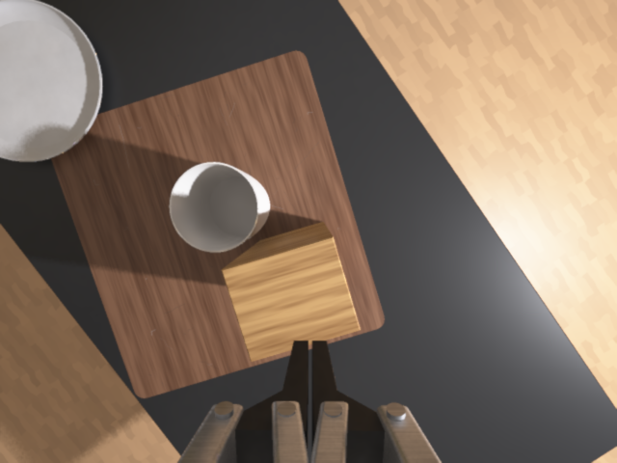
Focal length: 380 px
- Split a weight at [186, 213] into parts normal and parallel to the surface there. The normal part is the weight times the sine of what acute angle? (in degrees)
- About 1 deg
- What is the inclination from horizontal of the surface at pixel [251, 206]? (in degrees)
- About 0 deg
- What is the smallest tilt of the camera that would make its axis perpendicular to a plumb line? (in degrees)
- About 86 deg
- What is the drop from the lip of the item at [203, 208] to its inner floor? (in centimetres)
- About 13 cm
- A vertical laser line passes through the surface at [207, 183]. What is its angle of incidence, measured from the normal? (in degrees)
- About 88 deg
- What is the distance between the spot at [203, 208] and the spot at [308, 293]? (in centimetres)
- About 24 cm
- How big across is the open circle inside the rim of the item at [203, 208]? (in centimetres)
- About 9 cm
